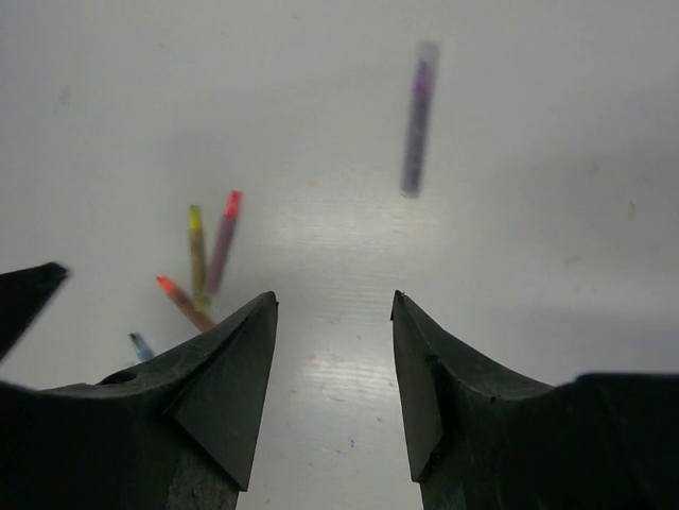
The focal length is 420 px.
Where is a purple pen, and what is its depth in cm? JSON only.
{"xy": [428, 50], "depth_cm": 32.5}
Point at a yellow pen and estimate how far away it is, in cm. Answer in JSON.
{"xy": [196, 239], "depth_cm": 41.4}
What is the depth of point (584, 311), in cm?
28.1
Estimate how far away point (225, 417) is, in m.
0.091
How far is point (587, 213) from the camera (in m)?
0.281
